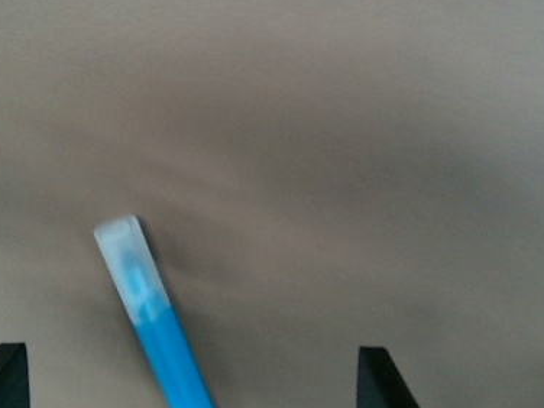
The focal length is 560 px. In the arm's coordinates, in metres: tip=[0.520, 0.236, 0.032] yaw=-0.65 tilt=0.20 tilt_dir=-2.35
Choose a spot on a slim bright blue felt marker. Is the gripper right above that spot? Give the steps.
Slim bright blue felt marker: pixel (168, 358)
Going straight down, the gripper lands at: (207, 288)
Offset right in the image ≈ -0.014 m
Offset up in the image ≈ -0.024 m
Image right, in the arm's axes = (cos(yaw), sin(yaw)) = (cos(-0.65), sin(-0.65)) = (0.796, -0.605)
Image up, in the arm's axes = (-sin(yaw), cos(yaw)) = (0.605, 0.796)
Move = offset right × image right + offset up × image up = -0.014 × (0.796, -0.605) + (-0.024) × (0.605, 0.796) = (-0.026, -0.011) m
Target = tip + move = (0.520, 0.236) + (-0.026, -0.011) = (0.494, 0.225) m
Length of the move = √((-0.026)² + (-0.011)²) = 0.028 m
Lined up (within 0.02 m)? 0.028 ≥ 0.02, so no
